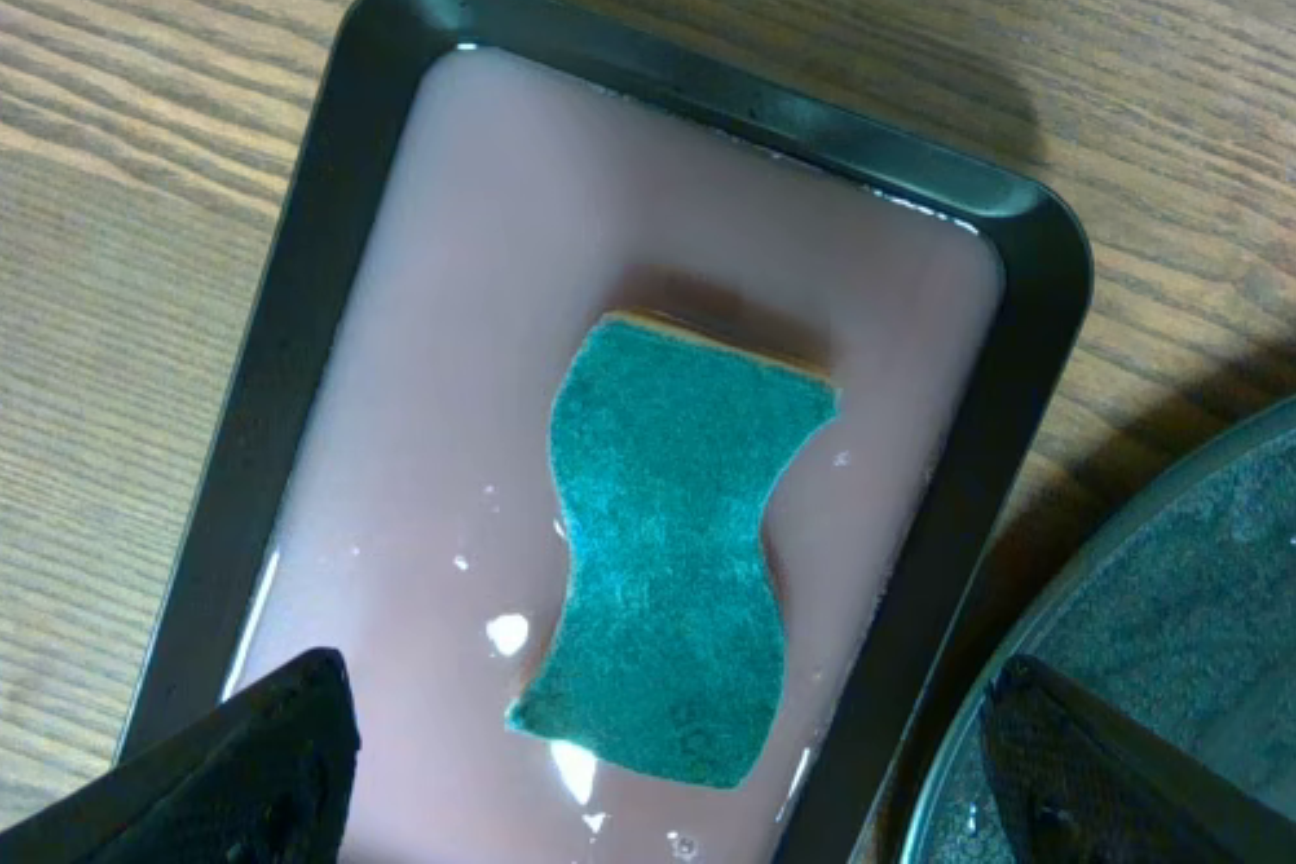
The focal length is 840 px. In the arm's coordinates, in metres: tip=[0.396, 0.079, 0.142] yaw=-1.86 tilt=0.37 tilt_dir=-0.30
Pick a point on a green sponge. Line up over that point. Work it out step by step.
Green sponge: pixel (684, 415)
Going straight down, the gripper lands at: (665, 493)
Gap right in the image ≈ 0.004 m
Gap up in the image ≈ 0.020 m
Image right, in the arm's axes = (cos(yaw), sin(yaw)) = (cos(-1.86), sin(-1.86)) = (-0.285, -0.958)
Image up, in the arm's axes = (-sin(yaw), cos(yaw)) = (0.958, -0.285)
Move = gap right · image right + gap up · image up = 0.004 · (-0.285, -0.958) + 0.020 · (0.958, -0.285) = (0.018, -0.010) m
New position = tip + move = (0.396, 0.079) + (0.018, -0.010) = (0.414, 0.069) m
Length of the move = √(0.018² + (-0.010)²) = 0.021 m
Lined up to begin with (within 0.02 m)? 0.021 ≥ 0.02, so no
